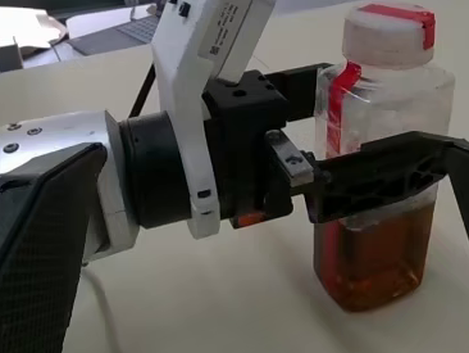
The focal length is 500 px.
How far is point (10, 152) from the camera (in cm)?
19.7
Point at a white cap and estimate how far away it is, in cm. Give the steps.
Pixel: (388, 34)
Edges: (345, 29), (433, 39)
Size in the image = √((433 - 345)² + (39 - 29)²) = 89 px
Actual size ≈ 3.9 cm
Depth = focal length · actual size / size in the image = 500 · 3.9 / 89 = 21.9 cm
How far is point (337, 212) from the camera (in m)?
0.21
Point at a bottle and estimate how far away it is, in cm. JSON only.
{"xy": [386, 91], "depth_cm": 22.6}
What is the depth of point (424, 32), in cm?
22.3
